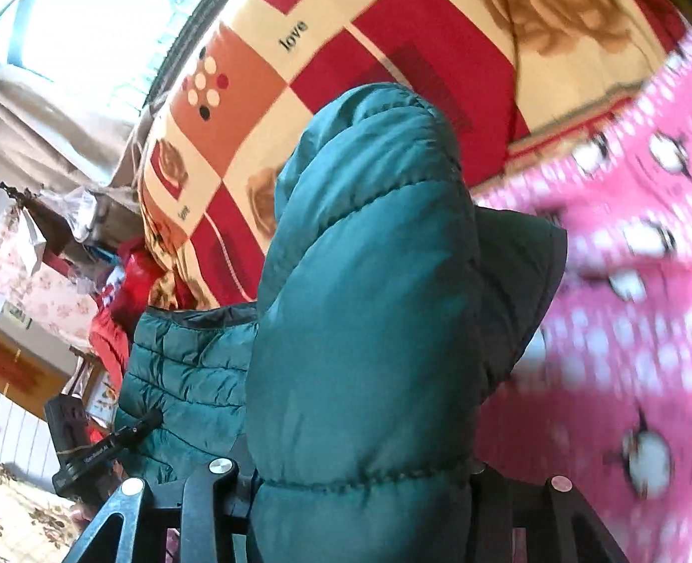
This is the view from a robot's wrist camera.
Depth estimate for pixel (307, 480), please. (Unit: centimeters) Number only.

6.1

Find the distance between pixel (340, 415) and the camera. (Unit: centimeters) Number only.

6.3

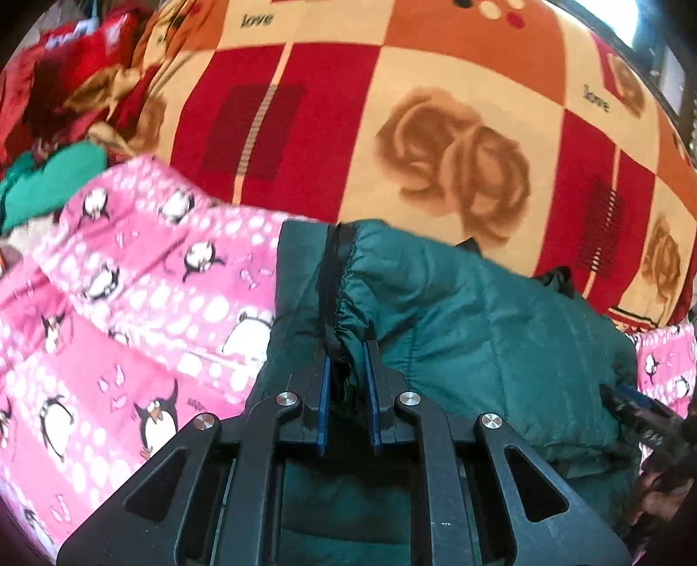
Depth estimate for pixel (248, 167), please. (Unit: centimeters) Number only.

29.9

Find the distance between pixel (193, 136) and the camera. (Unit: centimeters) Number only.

29.3

